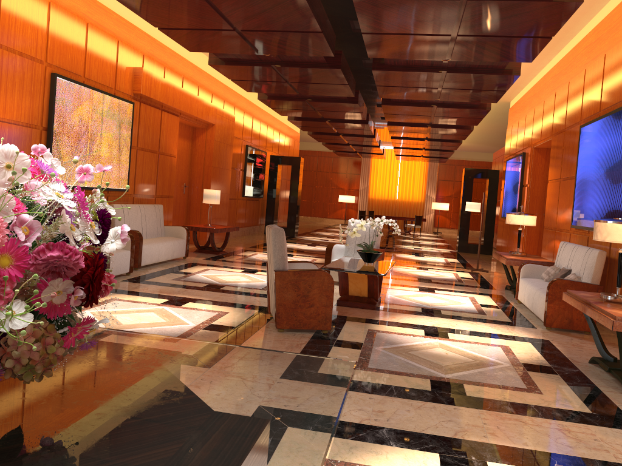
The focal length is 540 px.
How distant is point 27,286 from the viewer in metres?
1.14

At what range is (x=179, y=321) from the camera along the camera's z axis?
508 centimetres

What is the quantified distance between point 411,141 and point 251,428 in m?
16.2

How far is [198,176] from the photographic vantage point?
12157 mm

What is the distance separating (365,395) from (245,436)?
2538 millimetres

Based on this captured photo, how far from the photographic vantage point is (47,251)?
3.28 feet

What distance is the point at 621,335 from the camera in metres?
3.96

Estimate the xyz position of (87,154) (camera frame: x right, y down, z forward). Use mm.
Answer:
(-3154, -807, 7605)

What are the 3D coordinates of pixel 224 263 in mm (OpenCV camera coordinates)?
(-1521, 907, 9461)

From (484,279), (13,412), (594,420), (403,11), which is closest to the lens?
(13,412)

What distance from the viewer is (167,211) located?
10412 millimetres

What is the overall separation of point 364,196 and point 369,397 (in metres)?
24.5

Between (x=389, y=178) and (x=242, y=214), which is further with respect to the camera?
(x=389, y=178)

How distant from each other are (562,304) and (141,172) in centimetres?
681

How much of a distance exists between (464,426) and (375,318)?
2.73 meters

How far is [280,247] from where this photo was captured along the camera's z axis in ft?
16.4

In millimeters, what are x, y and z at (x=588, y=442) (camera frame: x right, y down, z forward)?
(1578, 1317, 3063)

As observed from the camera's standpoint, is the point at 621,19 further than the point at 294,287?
Yes

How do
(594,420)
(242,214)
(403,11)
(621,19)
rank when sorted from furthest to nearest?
(242,214), (621,19), (403,11), (594,420)

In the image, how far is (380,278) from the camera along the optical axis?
6.90 m

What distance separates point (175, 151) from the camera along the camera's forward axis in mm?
10540

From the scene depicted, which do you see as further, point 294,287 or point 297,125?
point 297,125

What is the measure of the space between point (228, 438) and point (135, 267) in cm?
708
